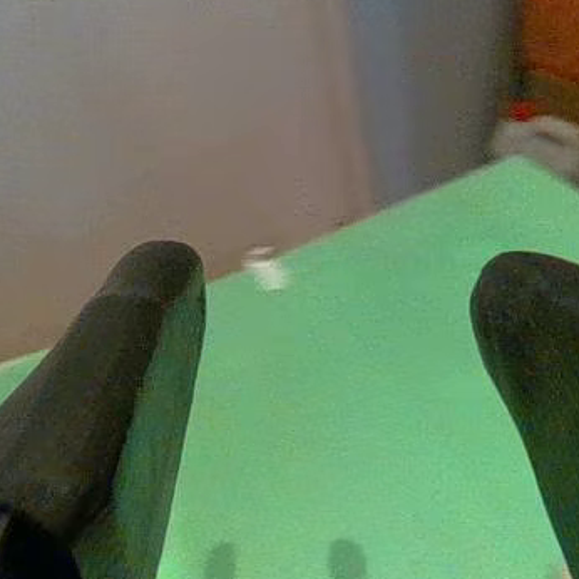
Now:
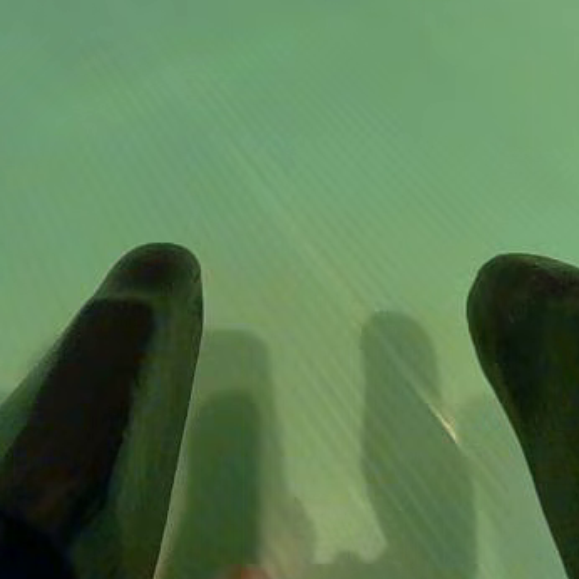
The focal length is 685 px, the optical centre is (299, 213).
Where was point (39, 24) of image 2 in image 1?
[467, 362]
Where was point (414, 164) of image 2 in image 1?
out of view
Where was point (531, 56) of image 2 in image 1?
out of view
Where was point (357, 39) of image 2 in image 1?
out of view
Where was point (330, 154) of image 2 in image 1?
out of view
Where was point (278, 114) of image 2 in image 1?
out of view
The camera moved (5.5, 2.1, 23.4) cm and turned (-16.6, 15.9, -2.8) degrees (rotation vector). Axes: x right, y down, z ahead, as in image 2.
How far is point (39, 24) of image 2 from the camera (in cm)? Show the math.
Match in image 1: (467, 362)
Lens distortion: small
Without the rotation = (467, 362) rotated by (16.6, -15.9, 2.8) degrees = (269, 162)
Parallax in x = 269 - 39 = 230 px
Pixels from centre = 269 - 299 = -30 px
Depth = (focal length × move right - pixels from centre × move ahead) / parallax = (685 × 5.5 - (-30) × 23.4) / 230 = (3767.5 - (-702)) / 230 = 4469.5 / 230 = 19.4 cm
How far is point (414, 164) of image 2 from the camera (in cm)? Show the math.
Match in image 1: out of view, so can't triangulate
Depth ≈ 16.5 cm
